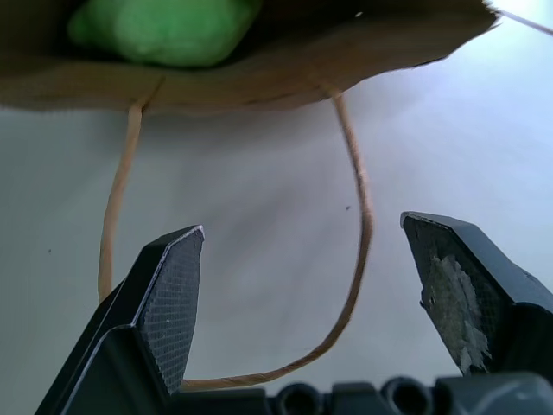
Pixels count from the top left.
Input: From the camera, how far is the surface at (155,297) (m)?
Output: Roughly 0.067 m
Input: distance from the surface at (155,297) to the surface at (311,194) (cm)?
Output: Roughly 11.5 cm
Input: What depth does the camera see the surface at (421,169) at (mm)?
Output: Roughly 177 mm
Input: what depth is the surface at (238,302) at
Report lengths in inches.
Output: Roughly 5.6 in
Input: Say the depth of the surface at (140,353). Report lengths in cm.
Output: Roughly 6.2 cm
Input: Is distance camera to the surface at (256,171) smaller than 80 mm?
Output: No
